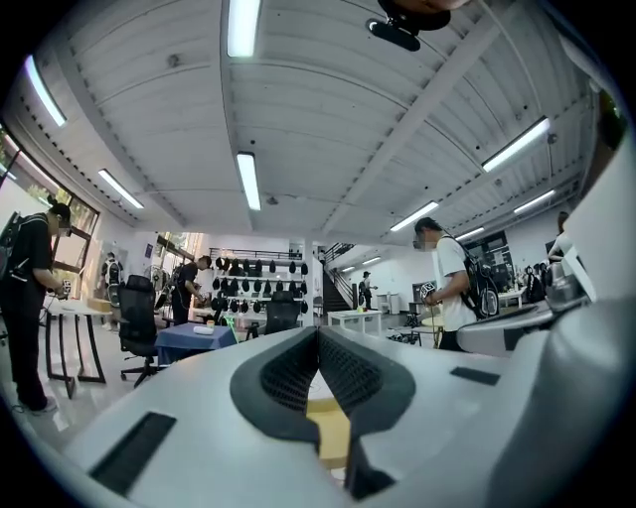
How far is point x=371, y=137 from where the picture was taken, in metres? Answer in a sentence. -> Along the camera's viewing axis, point x=371, y=137 is 1.593 m out.
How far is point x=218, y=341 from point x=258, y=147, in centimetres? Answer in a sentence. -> The straight-line distance between point x=218, y=341 and point x=258, y=147 is 232.2 cm.
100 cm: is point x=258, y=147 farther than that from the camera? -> Yep.
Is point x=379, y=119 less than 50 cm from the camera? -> Nope.
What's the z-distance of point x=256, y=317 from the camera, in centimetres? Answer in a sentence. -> The z-distance from the camera to point x=256, y=317 is 271.5 cm.
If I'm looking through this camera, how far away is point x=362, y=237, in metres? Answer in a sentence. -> Measured from the camera, point x=362, y=237 is 4.690 m away.
